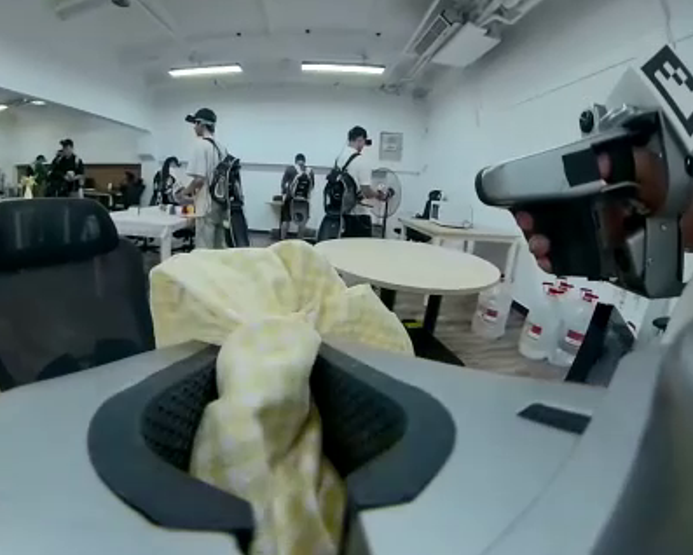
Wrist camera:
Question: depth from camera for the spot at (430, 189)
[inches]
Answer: ~230.5 inches

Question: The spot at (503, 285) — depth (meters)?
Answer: ~2.485 meters

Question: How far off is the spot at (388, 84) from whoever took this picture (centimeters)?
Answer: ~515.0 centimeters

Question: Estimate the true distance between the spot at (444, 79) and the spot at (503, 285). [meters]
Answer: ~4.691 meters

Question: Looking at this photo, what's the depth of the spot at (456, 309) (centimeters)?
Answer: ~322.7 centimeters

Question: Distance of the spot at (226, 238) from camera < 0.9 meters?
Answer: nope

